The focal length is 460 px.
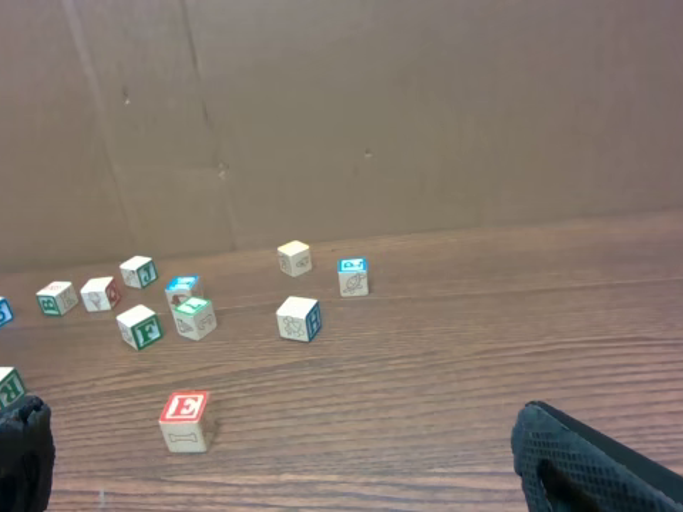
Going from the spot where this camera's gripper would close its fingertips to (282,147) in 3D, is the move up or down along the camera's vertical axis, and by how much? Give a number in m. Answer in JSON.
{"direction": "up", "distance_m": 0.171}

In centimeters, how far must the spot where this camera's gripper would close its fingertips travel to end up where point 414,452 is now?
24.7

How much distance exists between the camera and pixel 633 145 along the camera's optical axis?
574 millimetres

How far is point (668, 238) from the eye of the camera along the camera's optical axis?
545mm

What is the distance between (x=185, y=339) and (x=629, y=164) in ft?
1.804

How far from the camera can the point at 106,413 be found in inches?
14.44

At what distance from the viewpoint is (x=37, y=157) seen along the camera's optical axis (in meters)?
0.581

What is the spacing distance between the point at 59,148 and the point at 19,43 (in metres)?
0.131

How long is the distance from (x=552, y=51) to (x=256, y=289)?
0.423 metres

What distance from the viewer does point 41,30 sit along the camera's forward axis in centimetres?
51.3

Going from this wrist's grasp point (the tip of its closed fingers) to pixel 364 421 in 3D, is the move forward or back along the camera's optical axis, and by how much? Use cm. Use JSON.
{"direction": "forward", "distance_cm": 24.6}

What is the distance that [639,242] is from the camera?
0.545 metres

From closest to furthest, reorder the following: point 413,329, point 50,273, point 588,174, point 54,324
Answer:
1. point 413,329
2. point 54,324
3. point 588,174
4. point 50,273

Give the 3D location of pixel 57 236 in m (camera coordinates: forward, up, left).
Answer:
(0.635, 0.028, 0.416)

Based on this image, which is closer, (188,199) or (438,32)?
(438,32)

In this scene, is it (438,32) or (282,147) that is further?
(282,147)

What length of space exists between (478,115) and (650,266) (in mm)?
239

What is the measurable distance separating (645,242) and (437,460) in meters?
0.389

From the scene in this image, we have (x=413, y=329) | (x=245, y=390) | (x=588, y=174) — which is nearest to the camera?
(x=245, y=390)

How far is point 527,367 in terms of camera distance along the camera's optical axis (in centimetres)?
37.7

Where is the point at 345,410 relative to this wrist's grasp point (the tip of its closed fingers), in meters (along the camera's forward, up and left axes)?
(0.258, -0.083, -0.012)

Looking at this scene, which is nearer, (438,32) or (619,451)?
(619,451)

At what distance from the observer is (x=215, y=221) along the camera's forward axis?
24.45 inches

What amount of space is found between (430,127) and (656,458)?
39.4 cm

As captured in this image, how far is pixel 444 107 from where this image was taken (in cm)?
55.6

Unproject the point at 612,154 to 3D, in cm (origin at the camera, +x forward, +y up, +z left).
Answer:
(57.8, 12.0, -31.8)

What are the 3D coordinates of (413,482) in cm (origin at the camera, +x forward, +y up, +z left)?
(29.3, -14.1, -4.4)
